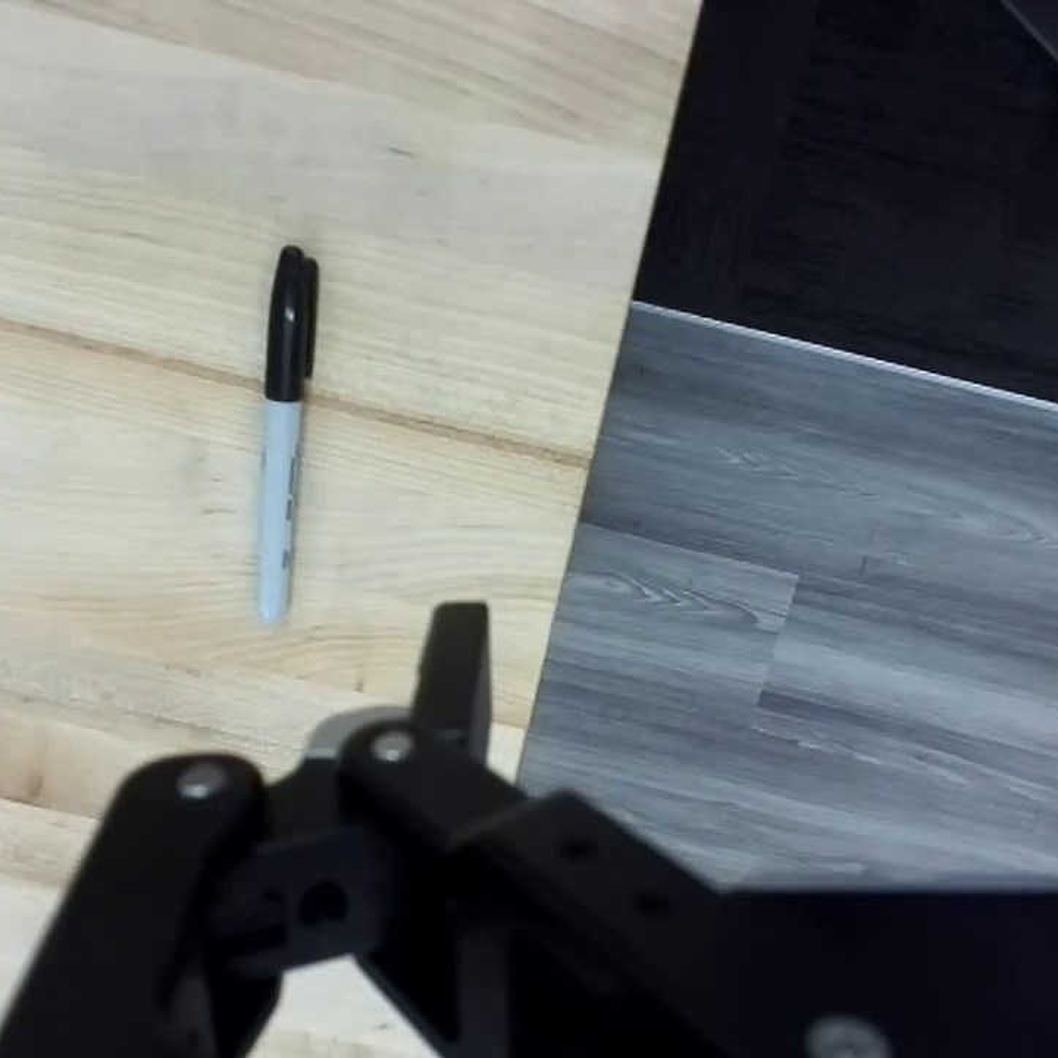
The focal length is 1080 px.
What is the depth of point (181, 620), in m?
0.406
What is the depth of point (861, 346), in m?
1.242
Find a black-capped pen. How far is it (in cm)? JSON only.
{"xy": [279, 441], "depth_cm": 36.9}
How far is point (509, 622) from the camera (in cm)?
39.9
